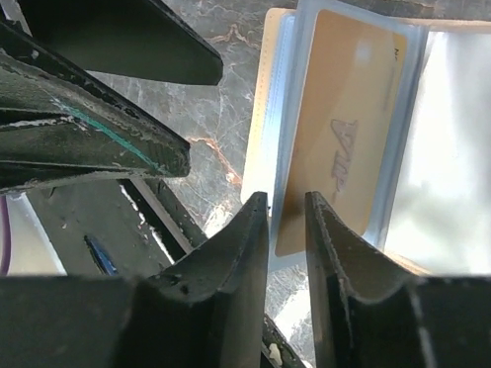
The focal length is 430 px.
Prompt: Along the approach direction, how far is the gold card past the fingertips? Report lengths in meters.
Response: 0.035

Prompt: The gold card: left or right of the hand?
Response: right

